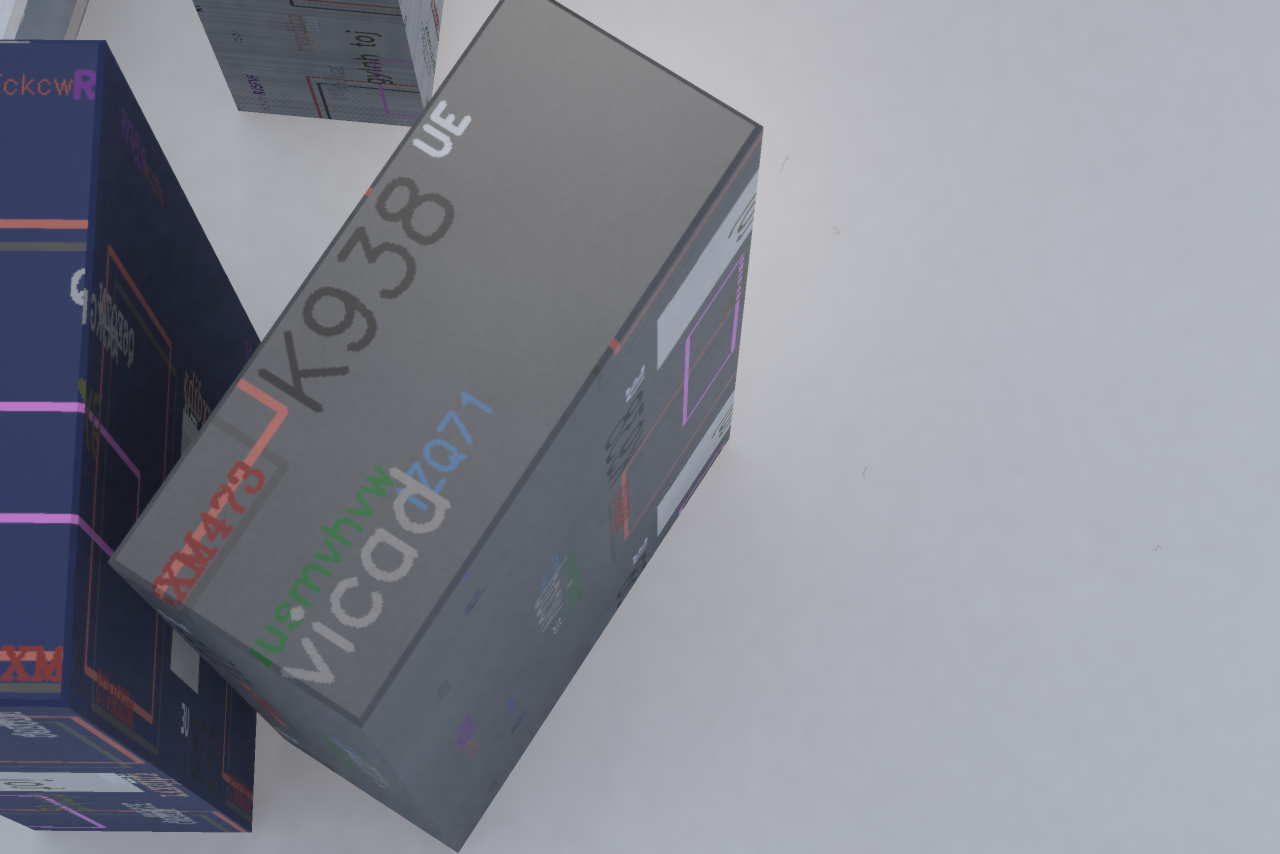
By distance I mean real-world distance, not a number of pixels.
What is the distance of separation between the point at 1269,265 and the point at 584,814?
0.546 feet

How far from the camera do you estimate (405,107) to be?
54.0 centimetres

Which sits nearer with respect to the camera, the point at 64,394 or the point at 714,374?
the point at 64,394

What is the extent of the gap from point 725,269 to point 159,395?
0.09 metres

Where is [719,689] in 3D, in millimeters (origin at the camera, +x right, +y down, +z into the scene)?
(15, 48, 526)

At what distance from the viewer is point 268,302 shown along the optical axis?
0.54m

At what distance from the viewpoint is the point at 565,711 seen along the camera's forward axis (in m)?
0.53

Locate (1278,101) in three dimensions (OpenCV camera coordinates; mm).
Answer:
(123, -63, 552)

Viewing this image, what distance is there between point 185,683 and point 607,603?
9.1cm

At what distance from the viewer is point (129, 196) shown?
1.297 feet

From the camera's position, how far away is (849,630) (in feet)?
1.73

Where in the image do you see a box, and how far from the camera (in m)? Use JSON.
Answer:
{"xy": [469, 418], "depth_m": 0.357}

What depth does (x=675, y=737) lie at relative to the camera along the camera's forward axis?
52.4 cm

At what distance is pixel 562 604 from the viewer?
45.3 centimetres

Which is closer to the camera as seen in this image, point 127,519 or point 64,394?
point 64,394

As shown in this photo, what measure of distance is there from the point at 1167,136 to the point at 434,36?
0.466 feet

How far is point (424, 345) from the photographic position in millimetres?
359
